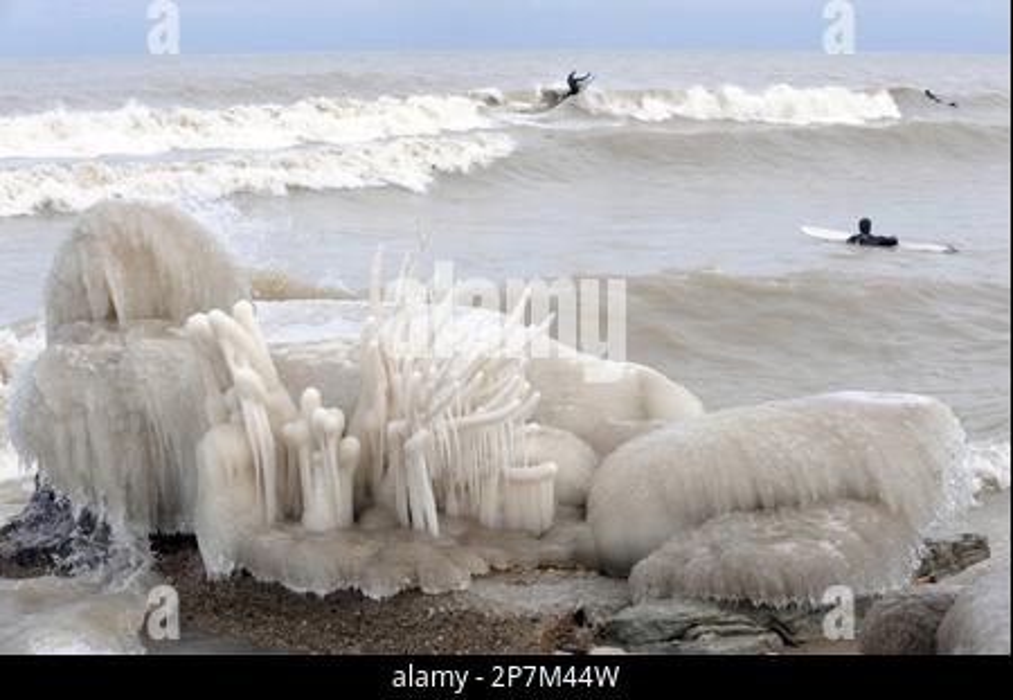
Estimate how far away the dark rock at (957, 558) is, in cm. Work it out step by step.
Edge pixels: (915, 576), (990, 548)
Real size ≈ 30.8 cm
Size in pixels = √((990 − 915)² + (576 − 548)²) = 80 px
Focal length ≈ 1400 px
Distance = focal length × real size ÷ size in pixels = 1400 × 30.8 ÷ 80 = 539.0 cm
